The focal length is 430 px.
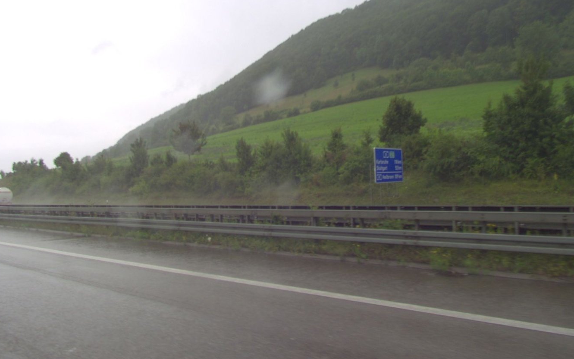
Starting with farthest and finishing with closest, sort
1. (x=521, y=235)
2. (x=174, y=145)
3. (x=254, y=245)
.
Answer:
(x=174, y=145) → (x=254, y=245) → (x=521, y=235)

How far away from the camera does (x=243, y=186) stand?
4440 cm

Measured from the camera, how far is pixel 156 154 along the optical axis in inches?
2438

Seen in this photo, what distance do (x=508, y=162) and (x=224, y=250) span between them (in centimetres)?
2554

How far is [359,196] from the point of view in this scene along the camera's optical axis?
117 ft

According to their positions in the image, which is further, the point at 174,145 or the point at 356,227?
the point at 174,145

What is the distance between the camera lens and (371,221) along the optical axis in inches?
493

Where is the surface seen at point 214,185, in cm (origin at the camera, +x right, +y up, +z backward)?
(-827, -67, -4801)

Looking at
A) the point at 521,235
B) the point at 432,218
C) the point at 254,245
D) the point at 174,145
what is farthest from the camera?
the point at 174,145

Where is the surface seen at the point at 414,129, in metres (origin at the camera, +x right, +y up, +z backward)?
(11.07, 4.26, -39.42)

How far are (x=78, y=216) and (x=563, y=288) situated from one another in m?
18.7

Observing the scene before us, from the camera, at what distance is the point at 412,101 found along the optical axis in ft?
134

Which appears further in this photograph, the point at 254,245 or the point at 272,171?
the point at 272,171

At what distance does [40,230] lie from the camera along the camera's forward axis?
825 inches

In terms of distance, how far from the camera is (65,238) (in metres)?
19.4

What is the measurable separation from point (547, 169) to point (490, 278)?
25.5 m

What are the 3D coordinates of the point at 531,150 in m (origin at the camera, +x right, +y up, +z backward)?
(16.25, 1.83, -30.77)

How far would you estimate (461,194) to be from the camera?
31.1 meters

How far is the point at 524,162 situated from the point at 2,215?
35026 millimetres

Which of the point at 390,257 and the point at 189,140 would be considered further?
the point at 189,140

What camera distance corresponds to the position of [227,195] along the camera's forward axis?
4469 centimetres

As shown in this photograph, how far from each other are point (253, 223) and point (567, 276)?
322 inches

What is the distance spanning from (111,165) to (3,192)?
655 inches
